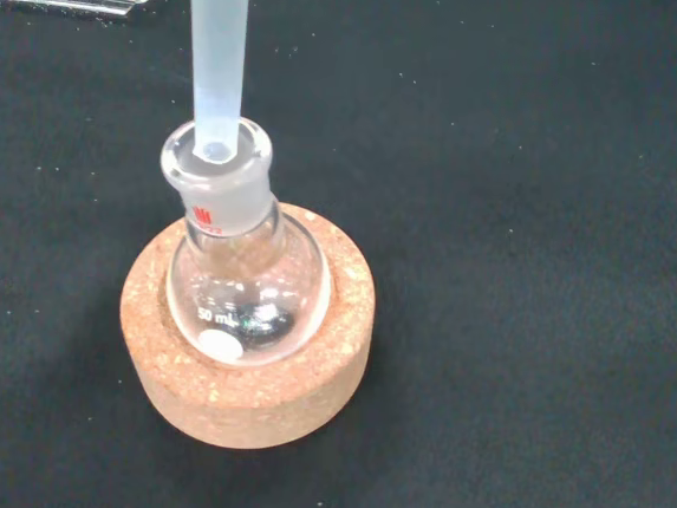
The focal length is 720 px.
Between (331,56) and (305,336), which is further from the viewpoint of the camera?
(331,56)

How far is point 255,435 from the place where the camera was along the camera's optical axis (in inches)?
8.57

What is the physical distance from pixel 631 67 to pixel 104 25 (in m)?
0.256

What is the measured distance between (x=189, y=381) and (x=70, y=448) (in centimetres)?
5.0

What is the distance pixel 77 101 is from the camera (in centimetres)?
32.2

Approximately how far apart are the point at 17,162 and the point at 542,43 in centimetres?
25.0

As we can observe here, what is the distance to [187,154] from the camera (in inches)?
6.88

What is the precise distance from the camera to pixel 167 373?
0.208 meters

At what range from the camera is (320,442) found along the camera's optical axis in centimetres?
22.8

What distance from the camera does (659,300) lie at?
266 millimetres

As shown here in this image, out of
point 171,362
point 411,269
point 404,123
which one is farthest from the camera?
point 404,123

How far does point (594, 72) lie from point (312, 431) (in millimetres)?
227

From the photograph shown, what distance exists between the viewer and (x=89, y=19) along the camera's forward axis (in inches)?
14.13

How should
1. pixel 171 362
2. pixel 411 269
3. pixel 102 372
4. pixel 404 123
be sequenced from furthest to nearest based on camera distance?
pixel 404 123 → pixel 411 269 → pixel 102 372 → pixel 171 362

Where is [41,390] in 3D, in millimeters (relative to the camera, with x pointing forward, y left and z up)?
(235, 96, -44)

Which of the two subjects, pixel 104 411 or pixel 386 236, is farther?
pixel 386 236

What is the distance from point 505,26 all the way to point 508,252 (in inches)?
5.81

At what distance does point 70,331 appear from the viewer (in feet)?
0.818

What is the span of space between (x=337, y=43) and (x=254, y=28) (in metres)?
0.042

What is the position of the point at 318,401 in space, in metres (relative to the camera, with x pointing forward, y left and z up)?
(0.216, 0.006, -0.044)

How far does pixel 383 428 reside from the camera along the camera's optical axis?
0.759 feet

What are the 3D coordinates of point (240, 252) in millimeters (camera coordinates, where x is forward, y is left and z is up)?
(193, 26, 0)

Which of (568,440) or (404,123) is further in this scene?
(404,123)
